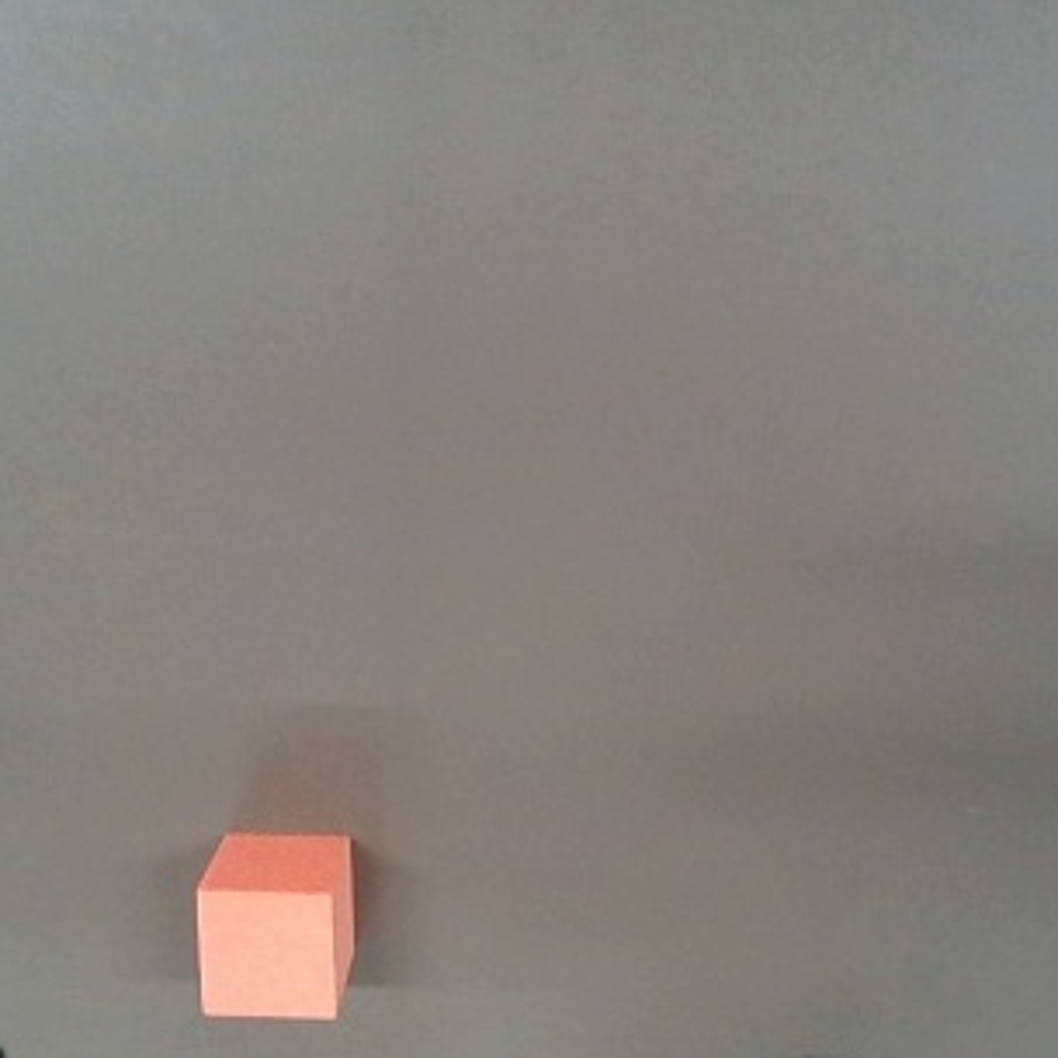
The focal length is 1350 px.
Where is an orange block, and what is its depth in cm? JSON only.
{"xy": [275, 917], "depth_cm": 58.6}
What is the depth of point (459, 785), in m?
0.631
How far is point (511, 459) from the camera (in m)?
0.587
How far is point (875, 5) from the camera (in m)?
0.532
